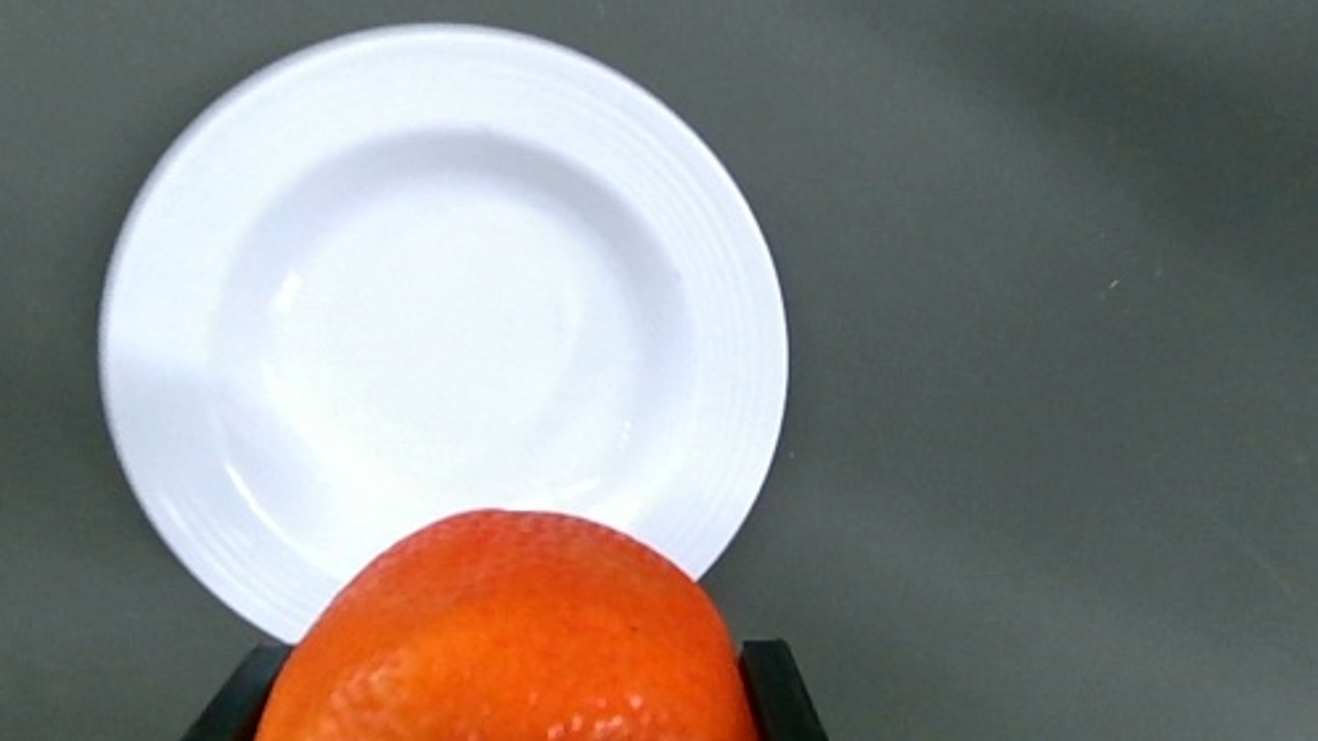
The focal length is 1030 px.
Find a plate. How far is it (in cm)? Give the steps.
Location: (435, 276)
Edge pixels: (102, 371), (771, 265)
Size in the image = sqrt((771 - 102)^2 + (371 - 265)^2) = 677 px
Real size ≈ 21.8 cm
Distance = focal length * real size / size in the image = 1030 * 21.8 / 677 = 33.2 cm
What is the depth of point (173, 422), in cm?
33.5
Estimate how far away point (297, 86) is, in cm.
31.2
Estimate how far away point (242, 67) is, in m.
0.34
